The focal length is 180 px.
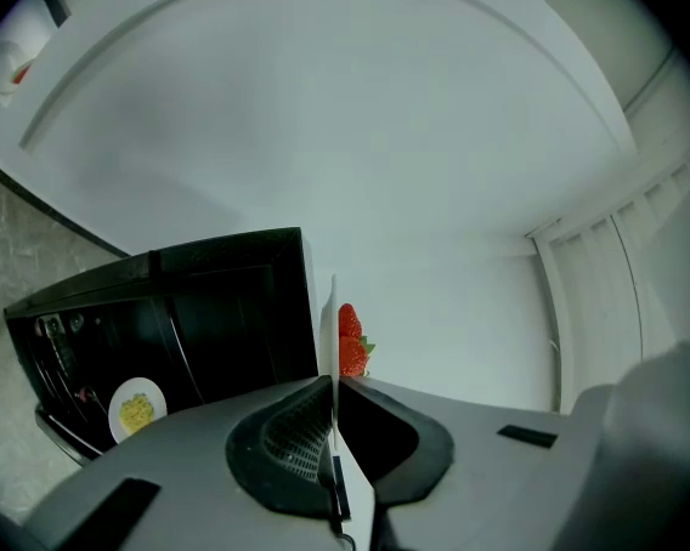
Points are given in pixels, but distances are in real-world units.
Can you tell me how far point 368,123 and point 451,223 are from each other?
0.74 metres

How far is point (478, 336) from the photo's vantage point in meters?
0.92

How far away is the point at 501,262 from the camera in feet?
3.50

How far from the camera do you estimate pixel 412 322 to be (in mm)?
904

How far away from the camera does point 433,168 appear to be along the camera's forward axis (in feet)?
1.86

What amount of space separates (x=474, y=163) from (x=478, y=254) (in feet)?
2.24

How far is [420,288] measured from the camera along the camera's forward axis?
3.119ft

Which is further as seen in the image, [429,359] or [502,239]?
[502,239]

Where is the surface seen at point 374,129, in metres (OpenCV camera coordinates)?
(0.084, -0.398, 0.429)

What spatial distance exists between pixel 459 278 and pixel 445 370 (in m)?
0.53

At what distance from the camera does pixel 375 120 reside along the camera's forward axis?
405mm

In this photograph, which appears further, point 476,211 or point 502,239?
point 502,239

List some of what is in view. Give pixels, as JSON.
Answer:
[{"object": "plate", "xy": [333, 322]}]

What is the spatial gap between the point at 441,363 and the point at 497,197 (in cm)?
88.0

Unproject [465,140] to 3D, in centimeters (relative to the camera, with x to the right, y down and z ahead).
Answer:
(38.0, -42.8, 45.3)

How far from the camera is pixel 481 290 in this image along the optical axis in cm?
99.7

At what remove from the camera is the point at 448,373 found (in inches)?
33.45
